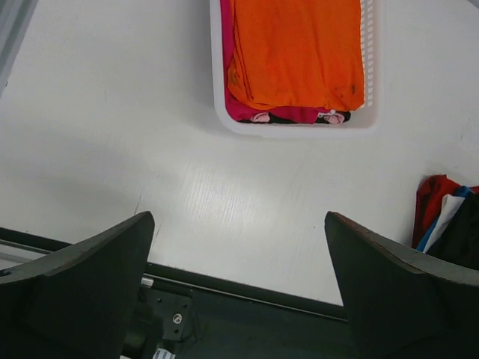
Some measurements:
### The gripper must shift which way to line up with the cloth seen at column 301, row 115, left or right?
Right

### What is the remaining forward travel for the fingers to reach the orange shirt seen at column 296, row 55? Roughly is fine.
31 centimetres

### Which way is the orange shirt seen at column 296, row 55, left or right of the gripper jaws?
Right

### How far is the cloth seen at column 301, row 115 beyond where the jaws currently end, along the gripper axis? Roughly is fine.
27 centimetres

